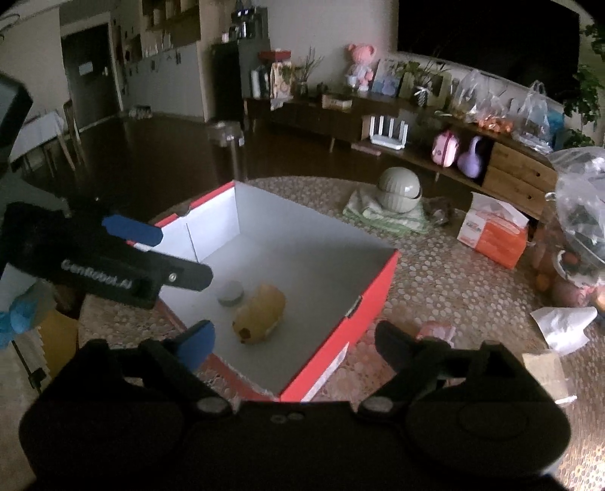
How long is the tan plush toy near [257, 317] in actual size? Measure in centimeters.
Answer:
7.5 centimeters
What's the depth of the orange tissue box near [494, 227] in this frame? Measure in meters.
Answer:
0.403 meters
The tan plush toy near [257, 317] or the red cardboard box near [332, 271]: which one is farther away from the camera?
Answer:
The red cardboard box
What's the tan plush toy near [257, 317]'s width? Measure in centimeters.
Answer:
4.4 centimeters
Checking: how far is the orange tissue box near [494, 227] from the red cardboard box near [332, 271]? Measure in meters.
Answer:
0.305 meters
